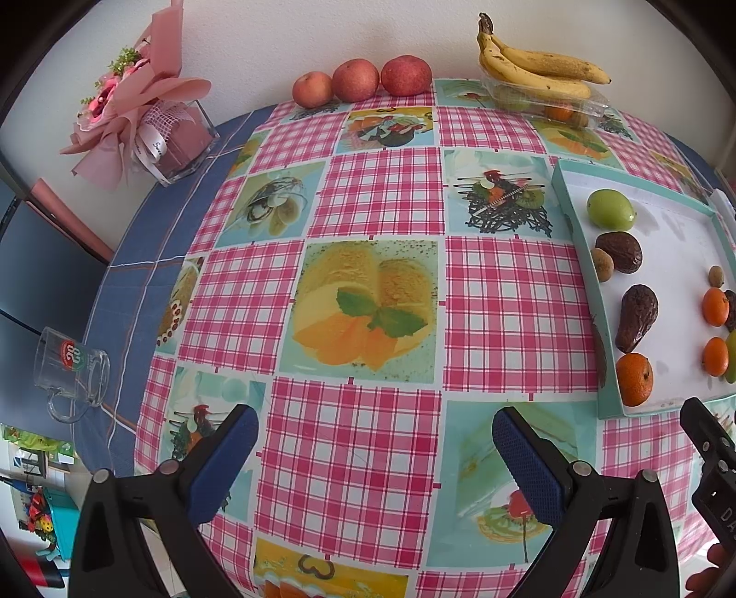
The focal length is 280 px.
Is the spot at pixel 183,334 or the spot at pixel 158,184 the nearer one?
a. the spot at pixel 183,334 b. the spot at pixel 158,184
a
How much farther than the spot at pixel 374,542 is the spot at pixel 163,410 from the camera?
a. 0.070 meters b. 0.017 meters c. 0.008 meters d. 0.034 meters
a
Give the depth of the spot at pixel 261,106 relative to the camera.
a. 0.418 meters b. 0.726 meters
a
